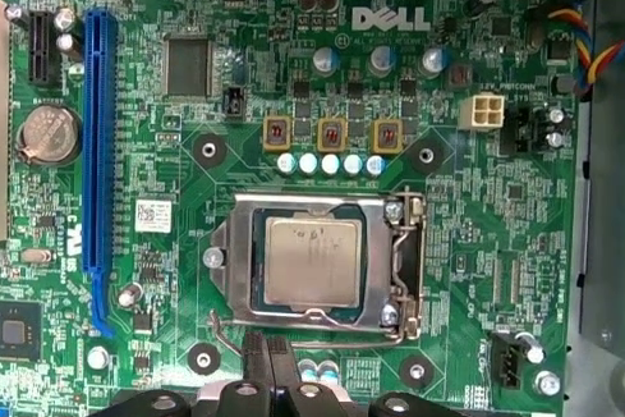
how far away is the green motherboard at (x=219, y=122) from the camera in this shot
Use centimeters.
Around 18.1cm

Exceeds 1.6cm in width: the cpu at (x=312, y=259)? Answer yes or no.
Yes

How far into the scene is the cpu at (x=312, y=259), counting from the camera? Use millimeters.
Around 174mm

